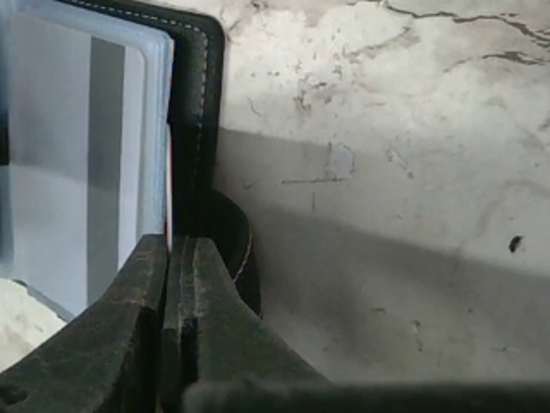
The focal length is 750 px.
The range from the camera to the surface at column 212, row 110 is 174 millimetres.
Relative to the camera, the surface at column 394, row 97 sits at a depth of 147 millimetres.
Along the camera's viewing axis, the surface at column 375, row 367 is 168 millimetres out.
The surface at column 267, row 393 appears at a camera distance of 35 millimetres.
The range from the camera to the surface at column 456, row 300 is 151 millimetres.
